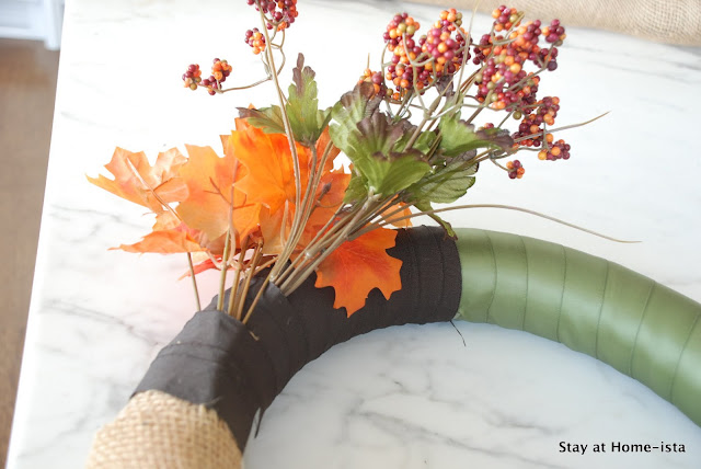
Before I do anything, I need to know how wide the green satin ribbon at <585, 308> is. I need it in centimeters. 5.1
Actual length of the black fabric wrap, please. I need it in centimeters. 17.4
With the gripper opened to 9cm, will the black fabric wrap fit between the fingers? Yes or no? Yes
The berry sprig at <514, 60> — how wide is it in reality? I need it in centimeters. 4.3
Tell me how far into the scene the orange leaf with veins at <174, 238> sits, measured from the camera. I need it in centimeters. 58.8
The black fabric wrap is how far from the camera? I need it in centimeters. 58.4
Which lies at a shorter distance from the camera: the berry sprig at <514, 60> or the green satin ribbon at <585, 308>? berry sprig
